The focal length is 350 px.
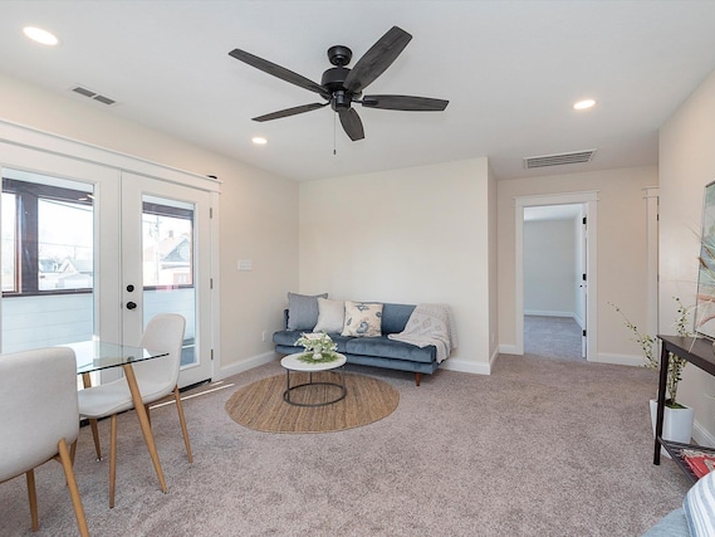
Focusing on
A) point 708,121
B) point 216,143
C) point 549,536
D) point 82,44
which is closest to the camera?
point 549,536

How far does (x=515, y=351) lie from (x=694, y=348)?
126 inches

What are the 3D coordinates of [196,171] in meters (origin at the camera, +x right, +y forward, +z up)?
(-1.72, 3.67, 1.03)

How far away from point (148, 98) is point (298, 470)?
289 centimetres

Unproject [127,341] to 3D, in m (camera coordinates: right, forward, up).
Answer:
(-2.05, 3.04, -0.65)

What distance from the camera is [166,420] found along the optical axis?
2.79 m

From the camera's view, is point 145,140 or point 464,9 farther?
point 145,140

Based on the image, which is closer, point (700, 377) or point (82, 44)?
point (82, 44)

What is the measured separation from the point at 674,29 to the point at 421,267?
9.74 ft

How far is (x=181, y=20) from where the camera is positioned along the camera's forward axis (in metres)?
1.82

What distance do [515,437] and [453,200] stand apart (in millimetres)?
2663

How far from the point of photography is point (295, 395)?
3335 millimetres

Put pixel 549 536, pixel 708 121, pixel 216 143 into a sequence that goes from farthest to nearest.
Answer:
pixel 216 143, pixel 708 121, pixel 549 536

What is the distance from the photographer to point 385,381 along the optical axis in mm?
3764

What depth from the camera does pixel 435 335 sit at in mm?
3862

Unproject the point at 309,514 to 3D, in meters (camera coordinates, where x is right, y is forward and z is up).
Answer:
(-0.24, 1.74, -1.24)

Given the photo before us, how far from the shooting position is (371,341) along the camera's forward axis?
3774mm

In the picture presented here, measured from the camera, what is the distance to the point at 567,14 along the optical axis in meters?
1.82

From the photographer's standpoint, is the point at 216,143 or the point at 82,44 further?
the point at 216,143

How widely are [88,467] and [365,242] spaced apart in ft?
11.8

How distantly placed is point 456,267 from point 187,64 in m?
3.32

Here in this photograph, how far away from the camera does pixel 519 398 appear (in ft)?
10.9

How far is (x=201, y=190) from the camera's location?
3706 millimetres
